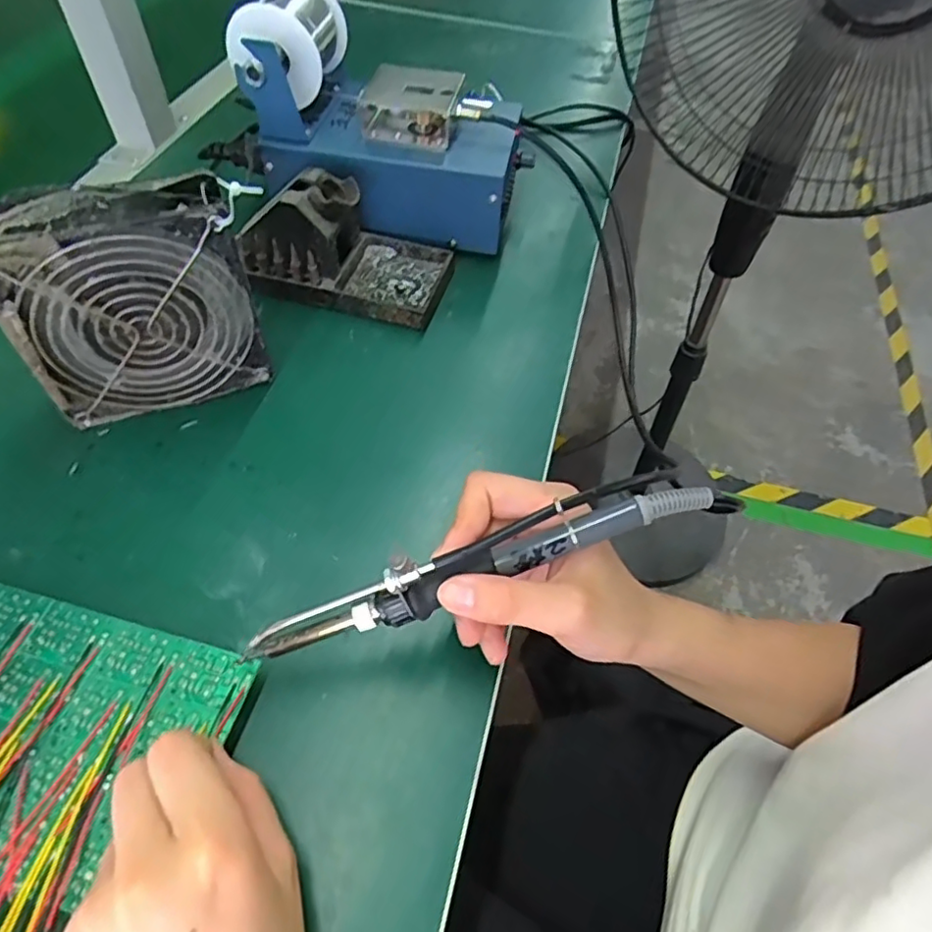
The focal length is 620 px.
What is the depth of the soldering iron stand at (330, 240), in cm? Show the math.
Edges: (248, 220), (450, 279)
True size parallel to the image plane ~ 14.7 cm
Size in pixels = sqrt((450 - 248)**2 + (279 - 220)**2) = 210 px
Distance = focal length * true size / size in pixels = 620 * 14.7 / 210 = 43.4 cm
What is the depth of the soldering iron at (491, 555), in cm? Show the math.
Edges: (243, 654), (720, 492)
True size parallel to the image plane ~ 20.9 cm
Size in pixels = sqrt((720 - 243)**2 + (654 - 492)**2) = 504 px
Distance = focal length * true size / size in pixels = 620 * 20.9 / 504 = 25.7 cm
